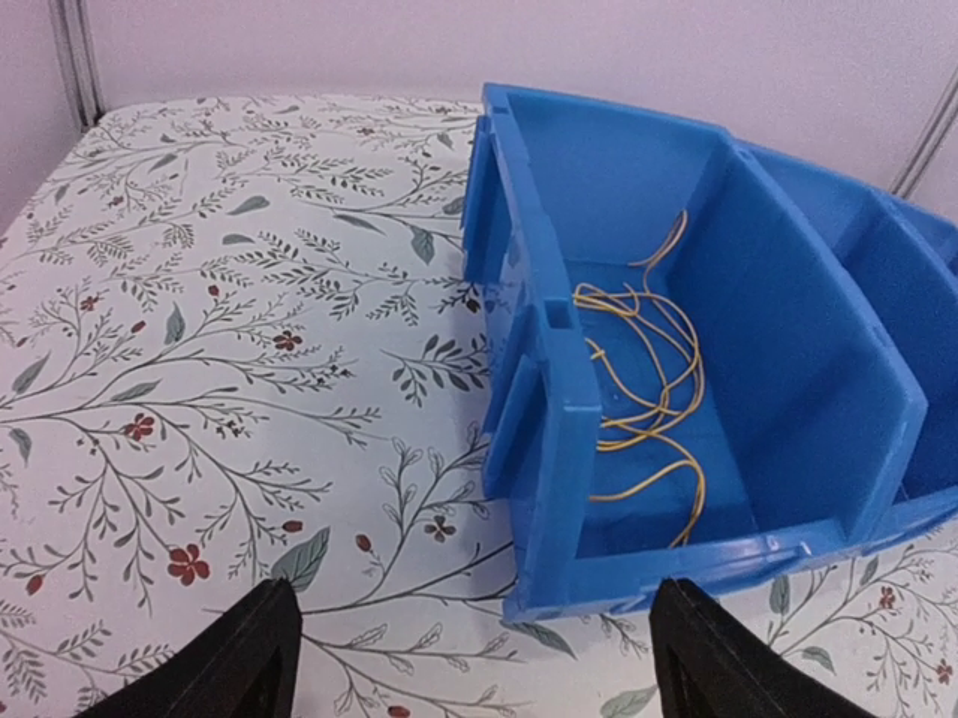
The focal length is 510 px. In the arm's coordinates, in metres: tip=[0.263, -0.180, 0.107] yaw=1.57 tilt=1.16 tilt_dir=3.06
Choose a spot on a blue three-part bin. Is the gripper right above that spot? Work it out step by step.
Blue three-part bin: pixel (813, 283)
Spot straight below the gripper: (426, 659)
Error right in the picture: about 0.154 m
Error up in the picture: about 0.127 m
Picture right, in the arm's axes = (cos(yaw), sin(yaw)) = (cos(1.57), sin(1.57)) = (0.001, 1.000)
Picture up, in the arm's axes = (-sin(yaw), cos(yaw)) = (-1.000, 0.001)
Move = error right * picture right + error up * picture up = 0.154 * (0.001, 1.000) + 0.127 * (-1.000, 0.001) = (-0.127, 0.154) m
Goal = tip + move = (0.263, -0.180) + (-0.127, 0.154) = (0.136, -0.026) m
Length of the move = sqrt((-0.127)^2 + 0.154^2) = 0.200 m
Lined up (within 0.02 m)? 0.200 >= 0.02, so no
